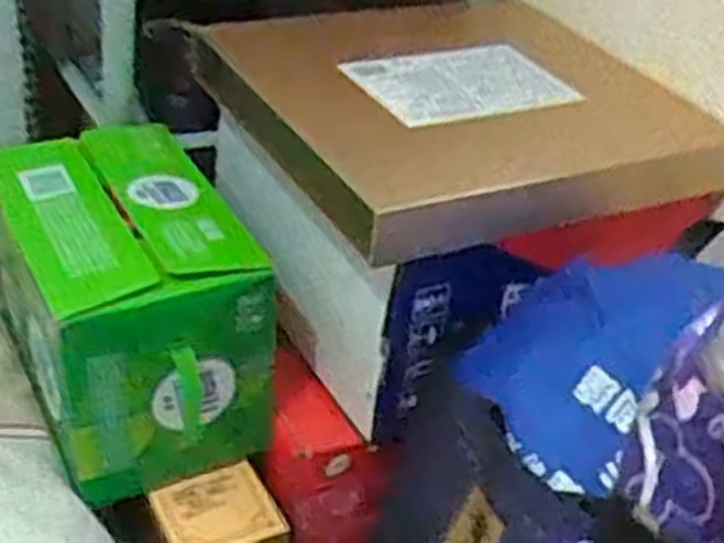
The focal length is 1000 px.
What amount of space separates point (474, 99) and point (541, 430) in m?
0.34

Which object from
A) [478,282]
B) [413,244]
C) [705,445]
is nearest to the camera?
[705,445]

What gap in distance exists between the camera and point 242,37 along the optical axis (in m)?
1.09

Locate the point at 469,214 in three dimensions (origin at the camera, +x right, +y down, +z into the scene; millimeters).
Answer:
(84, -44, 779)

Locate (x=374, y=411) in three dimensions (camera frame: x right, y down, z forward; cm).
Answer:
(1.1, 12.3, 88.0)

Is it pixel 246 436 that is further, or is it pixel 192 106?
pixel 192 106

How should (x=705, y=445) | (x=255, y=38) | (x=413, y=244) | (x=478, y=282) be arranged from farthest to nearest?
(x=255, y=38) → (x=478, y=282) → (x=413, y=244) → (x=705, y=445)

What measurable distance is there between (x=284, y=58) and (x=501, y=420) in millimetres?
534

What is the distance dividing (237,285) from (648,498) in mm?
522

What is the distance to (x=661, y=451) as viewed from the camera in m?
0.34

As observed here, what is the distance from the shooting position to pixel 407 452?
953 mm

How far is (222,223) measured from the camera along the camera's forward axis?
88.2cm

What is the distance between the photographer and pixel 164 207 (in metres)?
0.91

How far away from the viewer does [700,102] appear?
3.031 feet

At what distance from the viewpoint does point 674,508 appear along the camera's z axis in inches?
12.93

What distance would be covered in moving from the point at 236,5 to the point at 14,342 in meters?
0.43

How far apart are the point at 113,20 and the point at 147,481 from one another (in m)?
0.59

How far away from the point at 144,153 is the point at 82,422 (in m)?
0.28

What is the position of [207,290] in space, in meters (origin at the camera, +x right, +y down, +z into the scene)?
(-0.123, 0.015, 0.802)

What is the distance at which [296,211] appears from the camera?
0.95m

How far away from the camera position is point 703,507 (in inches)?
12.77

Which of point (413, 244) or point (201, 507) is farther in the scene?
point (201, 507)
